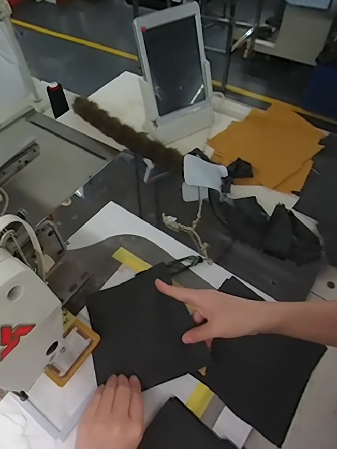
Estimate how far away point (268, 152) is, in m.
0.686
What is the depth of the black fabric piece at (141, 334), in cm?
45.8
